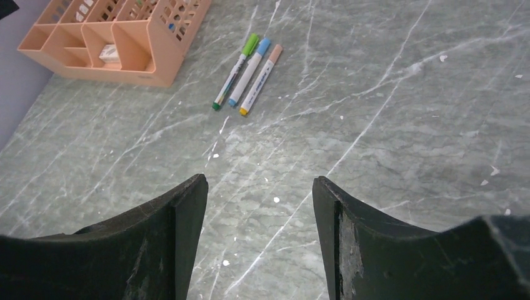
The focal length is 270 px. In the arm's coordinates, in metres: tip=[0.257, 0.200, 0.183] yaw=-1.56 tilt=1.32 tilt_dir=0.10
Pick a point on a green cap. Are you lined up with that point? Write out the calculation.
Green cap: at (252, 40)
Where the gripper would land if lowered vertically: (316, 229)
Gap right in the image ~ -0.080 m
Gap up in the image ~ 0.295 m
Image right, in the arm's axes = (cos(yaw), sin(yaw)) = (cos(-1.56), sin(-1.56)) = (0.011, -1.000)
Image up, in the arm's axes = (-sin(yaw), cos(yaw)) = (1.000, 0.011)
Move = gap right * image right + gap up * image up = -0.080 * (0.011, -1.000) + 0.295 * (1.000, 0.011) = (0.294, 0.083) m
Target = tip + move = (0.257, 0.200) + (0.294, 0.083) = (0.551, 0.283) m
Distance to move = sqrt(0.294**2 + 0.083**2) = 0.305 m
Lined up (within 0.02 m)? 0.305 >= 0.02, so no
